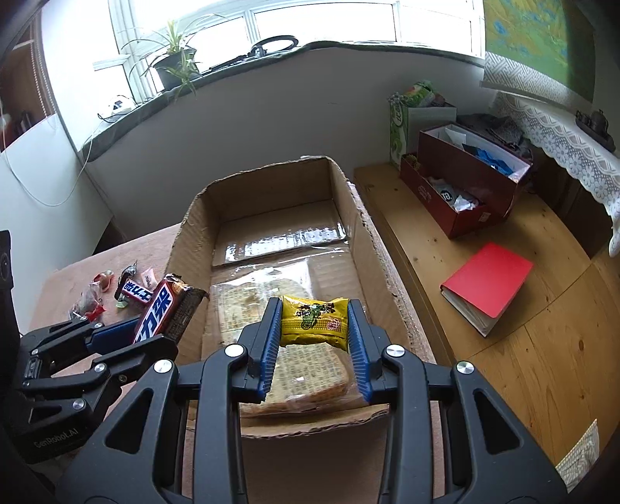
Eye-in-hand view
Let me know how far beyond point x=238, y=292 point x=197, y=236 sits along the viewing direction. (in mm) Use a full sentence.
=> In this image, point x=197, y=236 is behind point x=238, y=292 by roughly 56 mm.
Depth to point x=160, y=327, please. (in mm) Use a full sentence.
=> From where the picture was taken, point x=160, y=327 is about 111 mm away.
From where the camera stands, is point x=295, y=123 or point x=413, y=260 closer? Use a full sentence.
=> The nearer to the camera, of point x=295, y=123 and point x=413, y=260, is point x=413, y=260.
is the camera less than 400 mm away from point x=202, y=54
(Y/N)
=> N
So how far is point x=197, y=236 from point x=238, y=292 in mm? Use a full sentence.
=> Going straight from point x=197, y=236 to point x=238, y=292 covers 100 mm.
